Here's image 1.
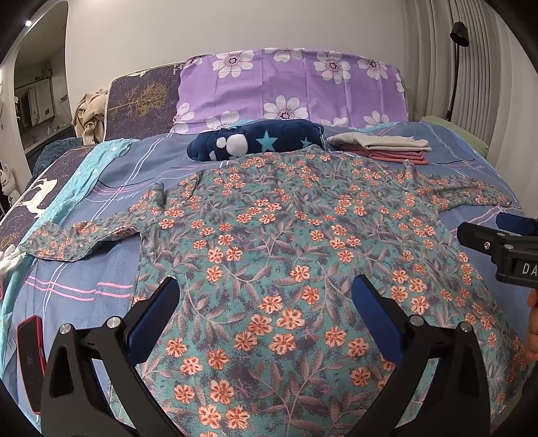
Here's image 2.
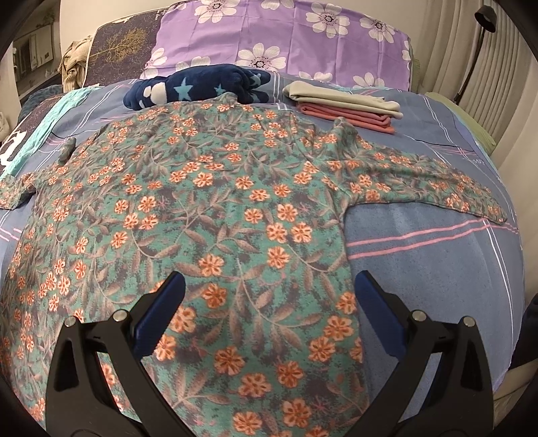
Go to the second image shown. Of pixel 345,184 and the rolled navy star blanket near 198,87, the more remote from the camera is the rolled navy star blanket near 198,87.
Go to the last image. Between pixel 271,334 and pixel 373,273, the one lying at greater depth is pixel 373,273.
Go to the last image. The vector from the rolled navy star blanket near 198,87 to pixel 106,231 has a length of 328 mm.
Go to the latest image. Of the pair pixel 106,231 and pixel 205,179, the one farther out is pixel 205,179.
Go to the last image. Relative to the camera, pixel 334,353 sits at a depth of 111 mm.
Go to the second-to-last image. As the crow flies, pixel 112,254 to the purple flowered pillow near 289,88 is 1106 mm.
